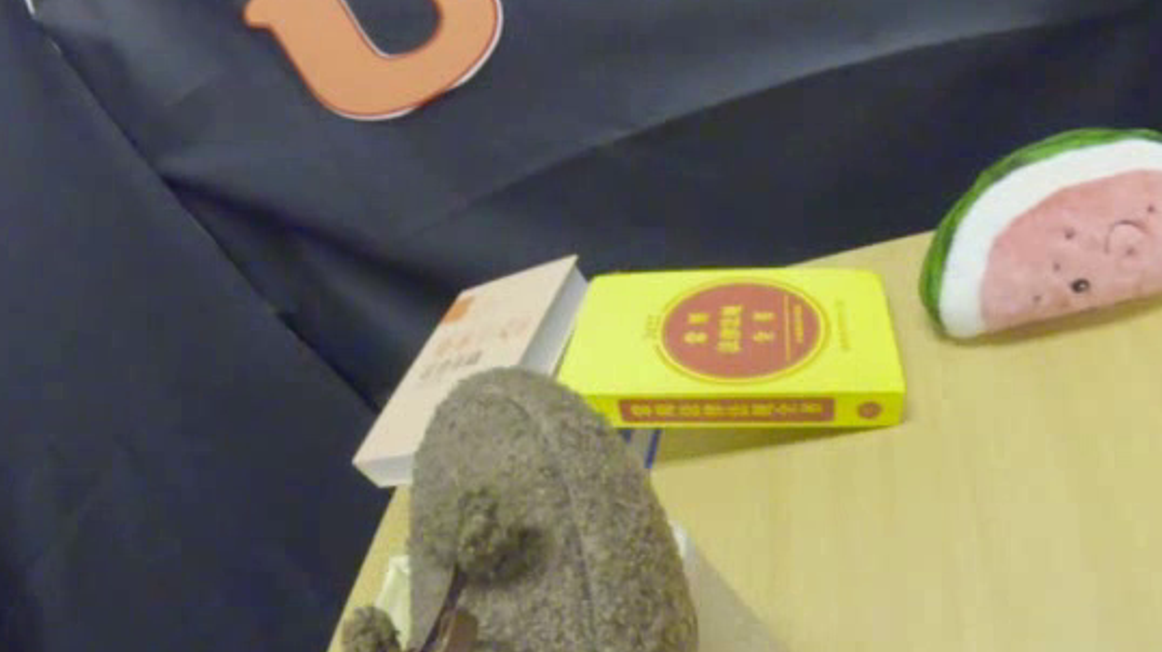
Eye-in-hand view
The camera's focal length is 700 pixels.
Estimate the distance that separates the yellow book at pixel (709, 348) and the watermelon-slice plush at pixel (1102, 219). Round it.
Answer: roughly 0.33 meters
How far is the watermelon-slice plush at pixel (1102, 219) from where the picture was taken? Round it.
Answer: Maybe 0.43 meters.
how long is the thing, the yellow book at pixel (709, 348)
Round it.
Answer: 0.26 meters end to end.
